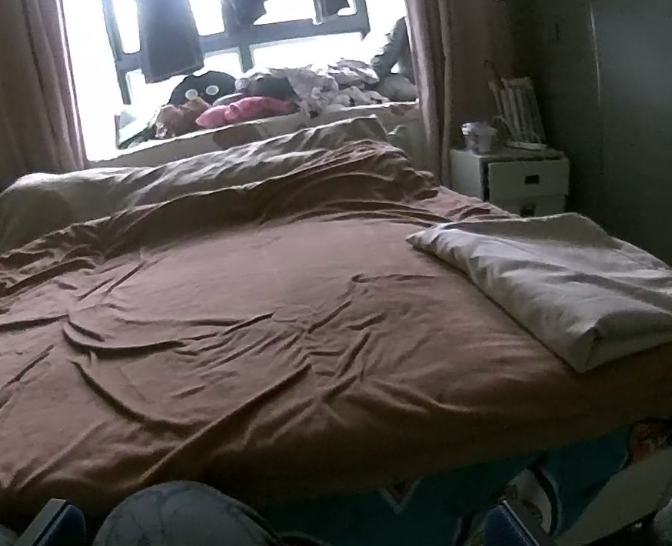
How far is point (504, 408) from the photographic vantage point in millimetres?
375

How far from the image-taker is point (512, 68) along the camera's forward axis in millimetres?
1917

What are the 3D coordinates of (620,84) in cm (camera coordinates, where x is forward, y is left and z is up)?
(144.3, -101.6, 72.5)

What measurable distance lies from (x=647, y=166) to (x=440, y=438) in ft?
5.143

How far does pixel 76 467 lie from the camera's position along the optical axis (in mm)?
316

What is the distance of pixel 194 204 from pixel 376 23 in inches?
59.93

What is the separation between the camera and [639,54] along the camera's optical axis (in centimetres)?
132.1

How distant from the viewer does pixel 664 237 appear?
143.0 cm

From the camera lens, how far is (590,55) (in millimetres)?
1522

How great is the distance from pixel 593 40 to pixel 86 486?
6.409ft

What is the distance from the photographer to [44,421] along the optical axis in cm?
37.8

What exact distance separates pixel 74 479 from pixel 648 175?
5.924 feet

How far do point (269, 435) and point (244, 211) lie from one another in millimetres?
690

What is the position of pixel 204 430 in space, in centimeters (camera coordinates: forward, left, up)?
(34.4, 9.8, -11.7)

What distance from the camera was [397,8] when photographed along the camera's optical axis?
1866 mm

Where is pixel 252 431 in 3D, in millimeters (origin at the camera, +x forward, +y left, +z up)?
(354, 63, -120)

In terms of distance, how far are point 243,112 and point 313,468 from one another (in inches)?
57.37

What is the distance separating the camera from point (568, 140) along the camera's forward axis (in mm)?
1762
